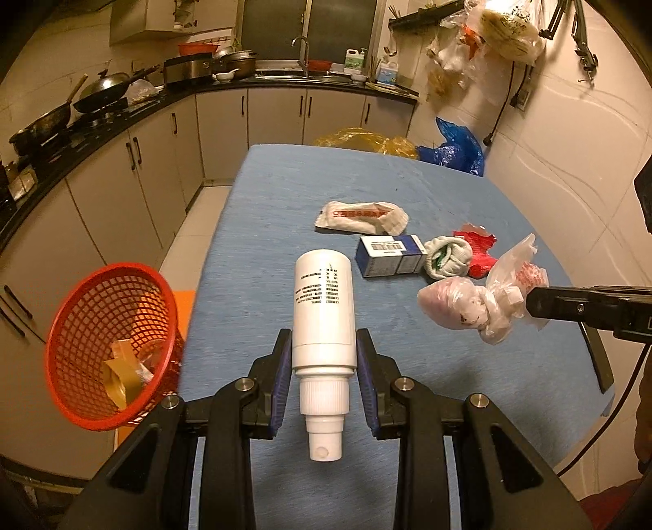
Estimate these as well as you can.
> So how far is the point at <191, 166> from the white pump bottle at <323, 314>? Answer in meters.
~1.704 m
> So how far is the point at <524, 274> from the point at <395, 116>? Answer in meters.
~1.678 m
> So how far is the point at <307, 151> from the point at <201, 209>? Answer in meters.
~1.267 m
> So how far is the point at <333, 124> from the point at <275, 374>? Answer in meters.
~1.684 m
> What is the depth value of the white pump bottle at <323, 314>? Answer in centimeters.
~10.7 cm
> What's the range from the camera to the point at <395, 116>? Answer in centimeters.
~139.9 cm
